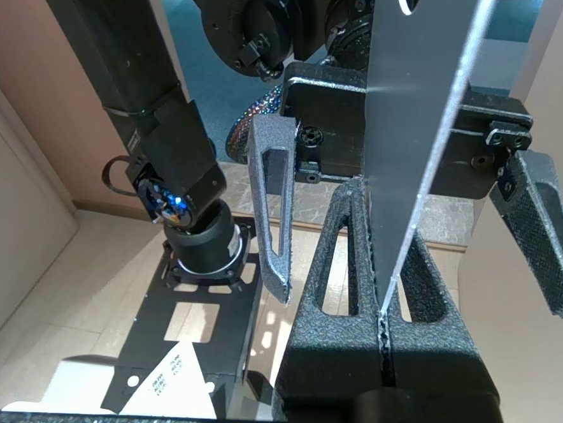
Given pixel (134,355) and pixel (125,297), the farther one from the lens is pixel (125,297).
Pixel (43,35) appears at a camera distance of 924 millimetres.
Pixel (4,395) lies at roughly 1030 millimetres from the camera.
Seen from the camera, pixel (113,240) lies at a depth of 1286 millimetres.
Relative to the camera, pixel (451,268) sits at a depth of 1106 millimetres.
